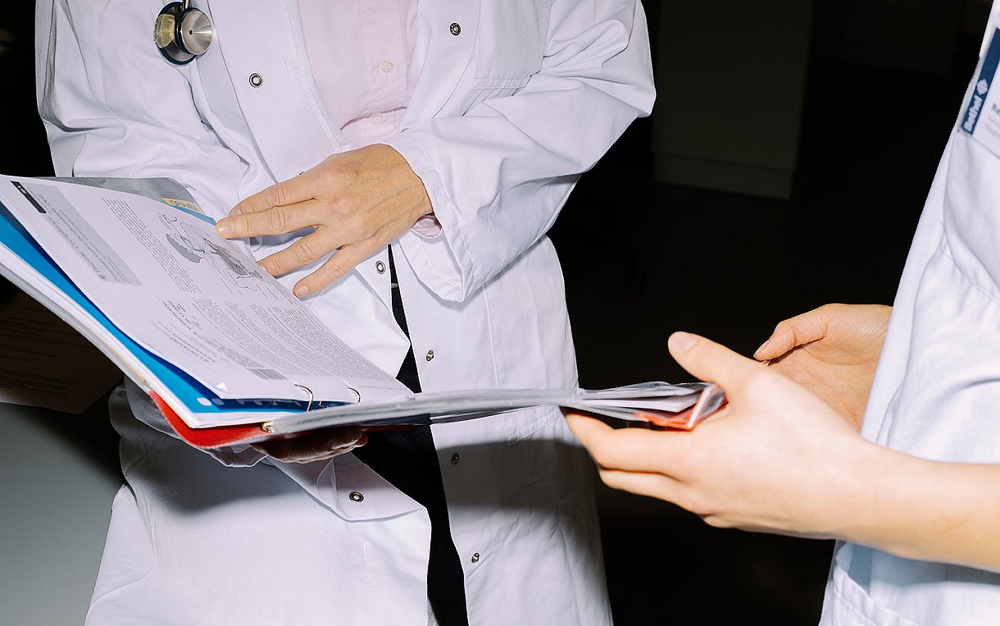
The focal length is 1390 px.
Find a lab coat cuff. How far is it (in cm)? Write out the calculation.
Pixel: (440, 245)
Edges: (404, 131), (452, 299)
Size in pixels = √((452 - 404)² + (299 - 131)²) = 175 px
True size ≈ 14.5 cm
Distance from the camera = focal length × true size / size in pixels = 1390 × 14.5 / 175 = 115.2 cm
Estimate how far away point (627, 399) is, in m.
0.83
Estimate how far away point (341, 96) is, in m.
1.17
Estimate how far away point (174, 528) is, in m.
1.14
